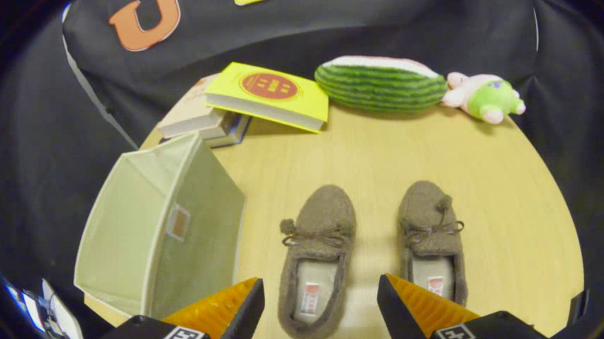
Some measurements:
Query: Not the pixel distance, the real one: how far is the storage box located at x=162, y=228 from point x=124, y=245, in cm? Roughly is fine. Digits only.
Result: 21
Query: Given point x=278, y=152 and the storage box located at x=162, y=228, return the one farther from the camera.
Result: point x=278, y=152
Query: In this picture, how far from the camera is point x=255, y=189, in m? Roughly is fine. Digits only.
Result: 0.42
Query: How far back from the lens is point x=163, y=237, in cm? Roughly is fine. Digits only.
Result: 19
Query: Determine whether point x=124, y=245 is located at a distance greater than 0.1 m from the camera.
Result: yes
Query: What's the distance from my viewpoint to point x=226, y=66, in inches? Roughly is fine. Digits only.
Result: 27
